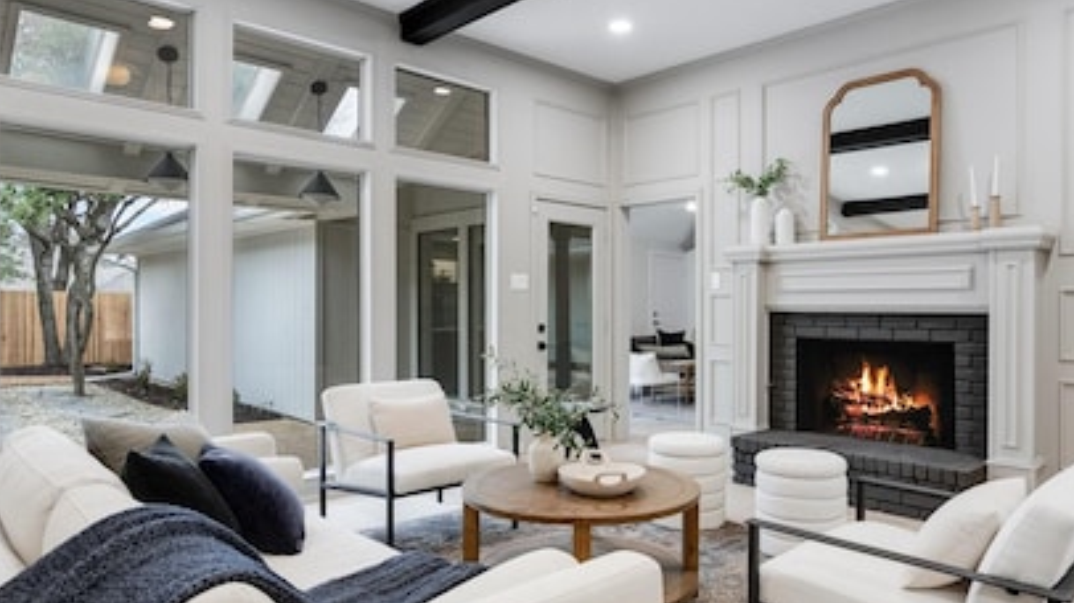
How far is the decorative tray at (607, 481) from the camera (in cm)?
289.3
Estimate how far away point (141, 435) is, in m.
2.221
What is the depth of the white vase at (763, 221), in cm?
518.4
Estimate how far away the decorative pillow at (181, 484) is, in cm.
201.4
